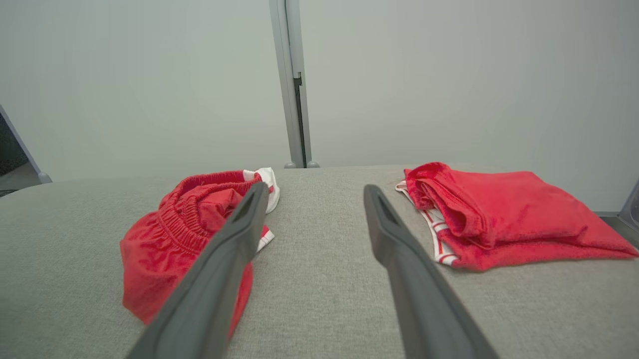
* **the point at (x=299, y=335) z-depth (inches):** 7.3
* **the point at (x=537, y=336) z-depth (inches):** 6.8
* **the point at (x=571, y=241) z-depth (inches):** 9.2
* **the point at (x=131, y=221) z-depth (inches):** 12.9
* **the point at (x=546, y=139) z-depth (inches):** 25.5
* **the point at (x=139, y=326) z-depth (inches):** 7.8
